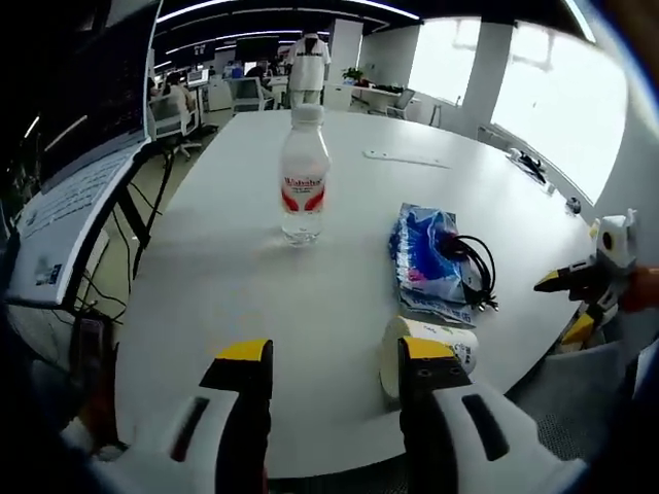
Prompt: Is the camera more than 300 inches away from the spot at 413,76? Return a boolean.
Response: False

Prompt: Okay, the spot at 252,110 versus the spot at 283,249: which one's closer to the camera?
Response: The spot at 283,249.

Prompt: The spot at 154,267 vs the spot at 462,82: is the first one farther from the camera? Return a boolean.
Response: False

Prompt: I'm checking: the spot at 360,215 further than 34 inches from the camera? Return a boolean.
Response: False

Prompt: How far does the spot at 283,249 sit from the spot at 413,76?
Response: 190.8 inches.

Prompt: Say whether the spot at 392,235 is located less than 7.9 inches from the camera that shot this. Return a boolean.
Response: False

Prompt: How far is the spot at 392,235 located from the spot at 252,110?
Response: 104.9 inches.

Prompt: Measure the spot at 360,215 to the spot at 462,82, straight line.
Response: 145.4 inches.

